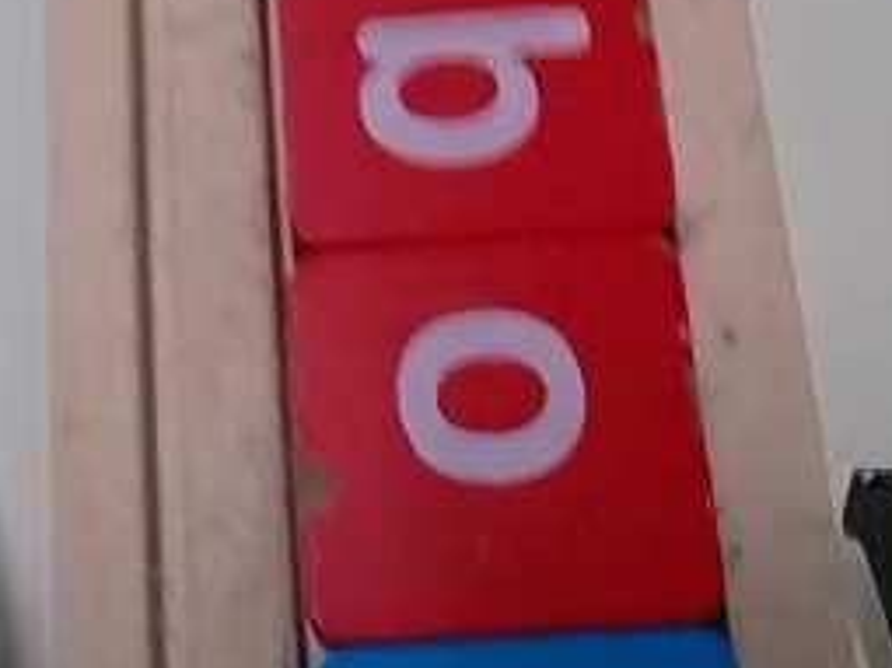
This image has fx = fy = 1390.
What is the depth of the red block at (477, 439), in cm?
10.1
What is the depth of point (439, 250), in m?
0.105
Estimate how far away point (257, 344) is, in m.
0.108
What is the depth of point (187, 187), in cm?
11.3
